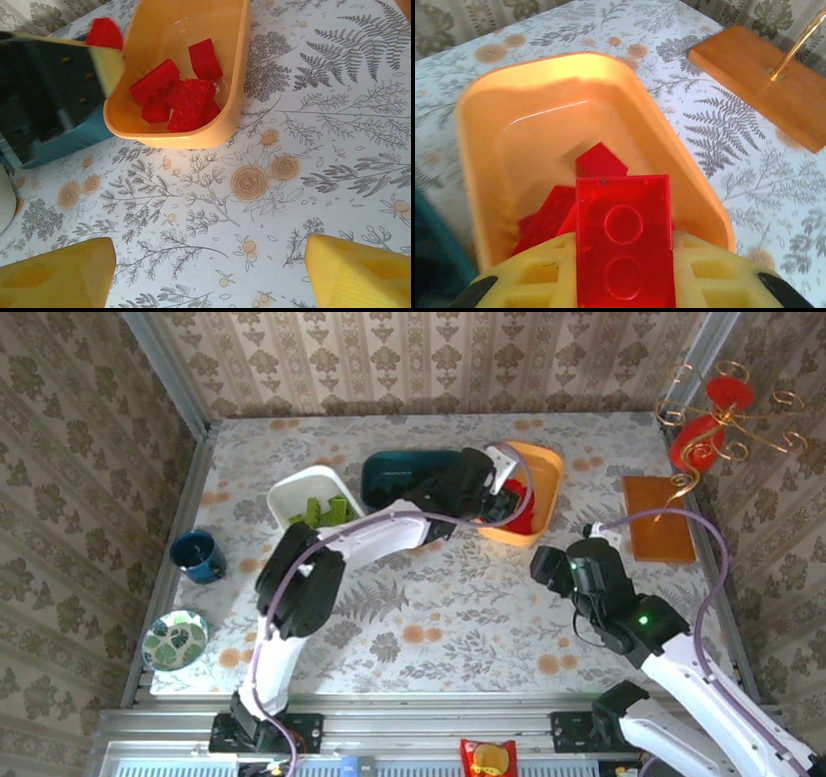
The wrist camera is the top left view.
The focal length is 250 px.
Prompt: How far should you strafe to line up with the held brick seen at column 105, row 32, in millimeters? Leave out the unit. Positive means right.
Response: -77

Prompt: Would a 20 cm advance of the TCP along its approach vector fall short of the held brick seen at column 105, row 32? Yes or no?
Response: no

